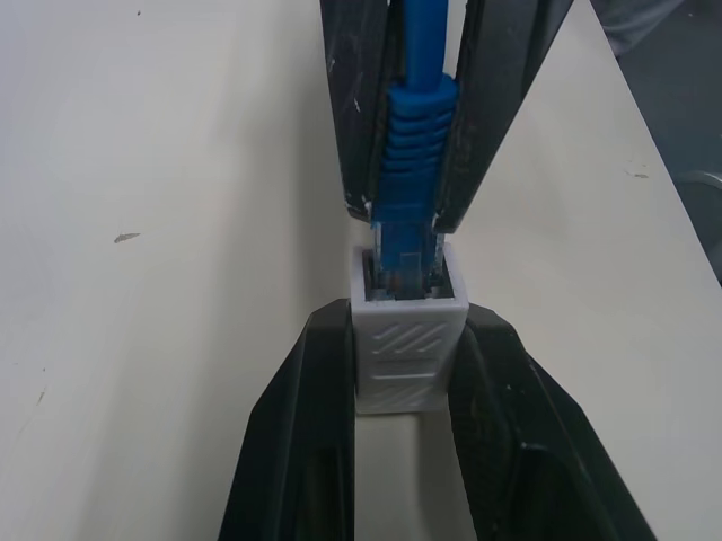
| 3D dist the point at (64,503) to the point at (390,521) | 64 mm |
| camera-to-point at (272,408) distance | 65 mm |
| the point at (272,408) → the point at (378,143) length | 41 mm |
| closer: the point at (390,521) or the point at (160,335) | the point at (390,521) |
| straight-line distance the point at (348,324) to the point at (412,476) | 35 mm |
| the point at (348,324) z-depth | 78 mm |
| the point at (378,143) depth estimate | 61 mm |
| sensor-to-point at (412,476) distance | 88 mm |
